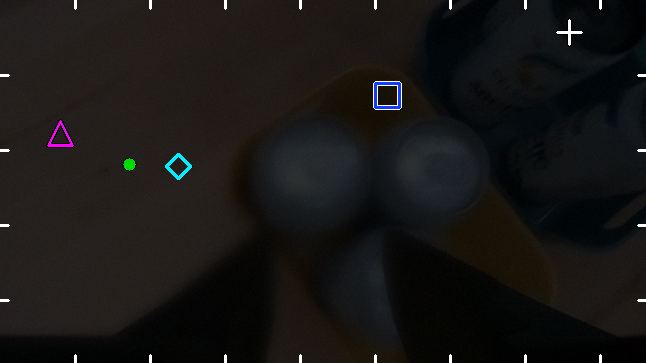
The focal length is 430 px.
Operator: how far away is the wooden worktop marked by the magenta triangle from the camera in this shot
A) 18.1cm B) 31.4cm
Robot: B) 31.4cm
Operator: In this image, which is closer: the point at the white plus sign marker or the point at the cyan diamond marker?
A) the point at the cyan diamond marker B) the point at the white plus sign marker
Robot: B) the point at the white plus sign marker
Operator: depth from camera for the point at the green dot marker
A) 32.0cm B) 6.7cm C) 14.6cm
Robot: A) 32.0cm
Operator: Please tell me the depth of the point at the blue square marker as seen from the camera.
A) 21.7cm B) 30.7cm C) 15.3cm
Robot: B) 30.7cm
